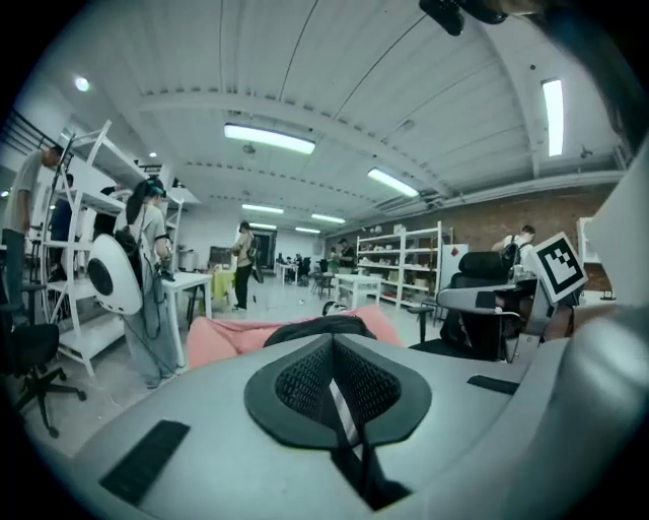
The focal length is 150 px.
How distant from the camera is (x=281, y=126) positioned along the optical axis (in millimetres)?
1774

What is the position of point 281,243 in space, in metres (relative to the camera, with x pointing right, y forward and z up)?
(-1.790, 5.788, 0.642)

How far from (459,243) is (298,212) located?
5057 mm

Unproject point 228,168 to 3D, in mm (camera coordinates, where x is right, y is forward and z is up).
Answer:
(-2214, 2796, 2053)

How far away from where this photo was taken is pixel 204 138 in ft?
5.870

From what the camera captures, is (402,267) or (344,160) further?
(402,267)

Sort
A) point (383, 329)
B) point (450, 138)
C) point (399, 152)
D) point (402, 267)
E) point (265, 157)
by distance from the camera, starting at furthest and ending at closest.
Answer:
1. point (402, 267)
2. point (265, 157)
3. point (399, 152)
4. point (450, 138)
5. point (383, 329)

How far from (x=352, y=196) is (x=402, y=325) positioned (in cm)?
346.6

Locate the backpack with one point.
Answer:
(314,328)

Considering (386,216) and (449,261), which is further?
(386,216)

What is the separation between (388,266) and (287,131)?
3.766m

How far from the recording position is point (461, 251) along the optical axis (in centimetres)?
235.2

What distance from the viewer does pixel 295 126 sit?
1.790 m

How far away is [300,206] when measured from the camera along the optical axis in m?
5.212

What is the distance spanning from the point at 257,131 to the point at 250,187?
8.854 ft

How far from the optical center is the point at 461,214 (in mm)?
2798

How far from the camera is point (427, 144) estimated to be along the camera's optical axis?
1.805m

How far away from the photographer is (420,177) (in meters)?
2.443
